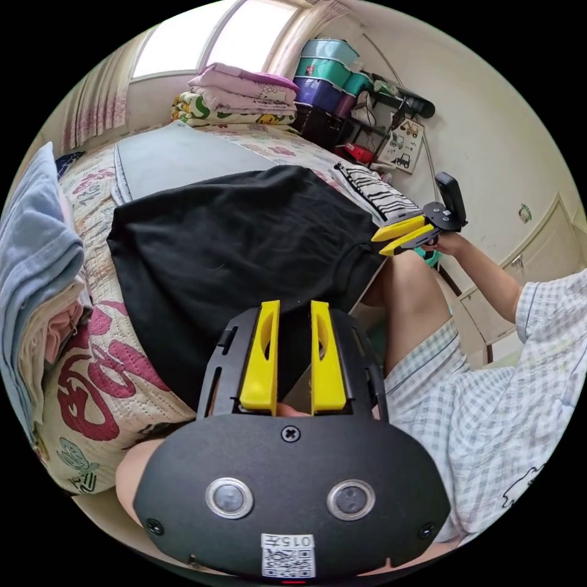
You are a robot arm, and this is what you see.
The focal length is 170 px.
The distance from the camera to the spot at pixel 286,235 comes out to 11.5 inches.
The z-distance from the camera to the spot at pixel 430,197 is 57.3 inches.
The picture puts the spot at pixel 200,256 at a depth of 8.2 inches.
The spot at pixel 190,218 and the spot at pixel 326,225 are 10.7 inches apart.
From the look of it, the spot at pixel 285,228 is 11.9 inches from the camera.
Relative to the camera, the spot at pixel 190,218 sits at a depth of 9.0 inches.
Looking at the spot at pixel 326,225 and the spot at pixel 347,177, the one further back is the spot at pixel 347,177.
